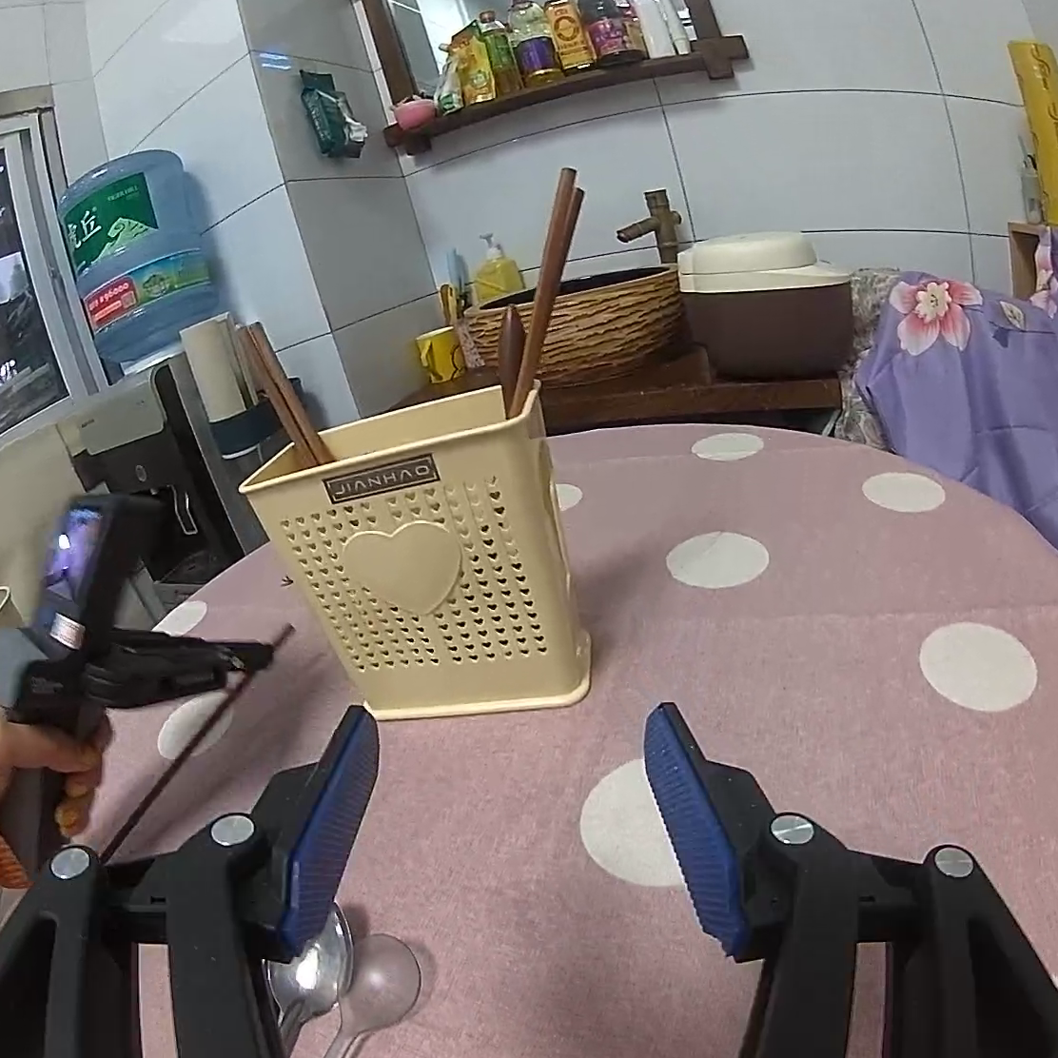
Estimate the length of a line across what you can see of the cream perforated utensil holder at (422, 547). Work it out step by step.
Actual span ≈ 16.6 cm
Opposite edges: (385, 413), (444, 714)
Apparent span = √((444 - 385)² + (714 - 413)²) = 307 px
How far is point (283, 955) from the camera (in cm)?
6.2
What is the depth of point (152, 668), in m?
0.236
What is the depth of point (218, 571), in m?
0.989
